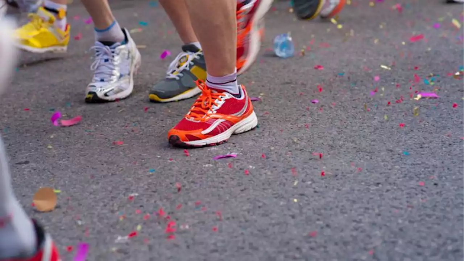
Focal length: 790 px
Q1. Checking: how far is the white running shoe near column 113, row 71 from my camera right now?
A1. It's roughly 2.72 m from the lens.

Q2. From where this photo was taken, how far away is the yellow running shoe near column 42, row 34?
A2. 3.24 m from the camera.

